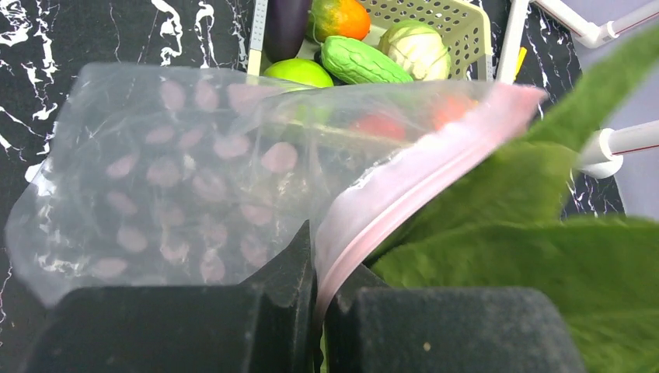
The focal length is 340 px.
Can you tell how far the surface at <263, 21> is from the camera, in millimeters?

320

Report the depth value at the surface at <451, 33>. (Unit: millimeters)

466

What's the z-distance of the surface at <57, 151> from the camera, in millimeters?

311

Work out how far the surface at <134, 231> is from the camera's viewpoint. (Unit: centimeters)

31.3

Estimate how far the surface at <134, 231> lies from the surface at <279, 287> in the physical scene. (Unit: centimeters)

28.8

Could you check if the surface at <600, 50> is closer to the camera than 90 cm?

yes

